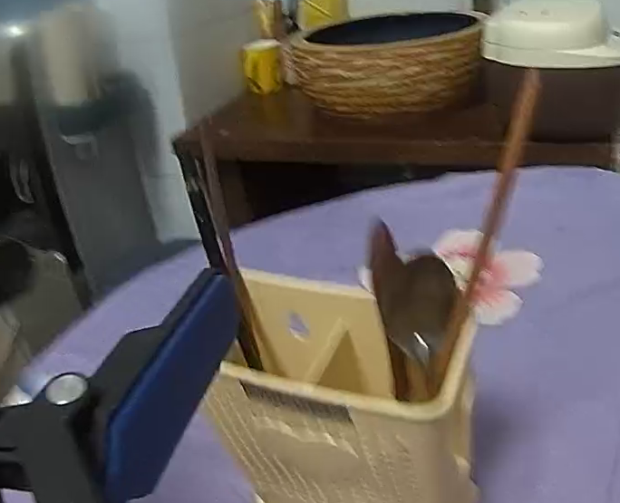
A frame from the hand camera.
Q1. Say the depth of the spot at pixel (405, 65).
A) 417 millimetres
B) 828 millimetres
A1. B

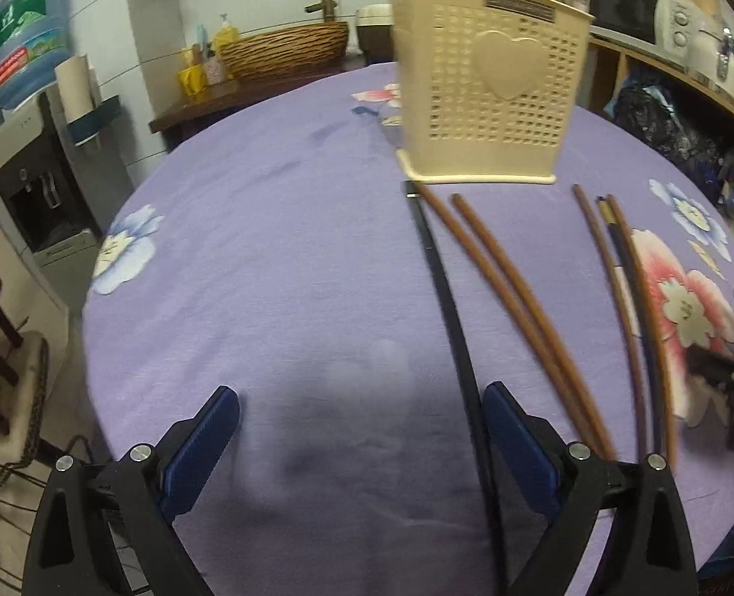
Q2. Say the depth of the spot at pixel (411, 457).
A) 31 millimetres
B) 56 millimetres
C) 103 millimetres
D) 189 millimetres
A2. C

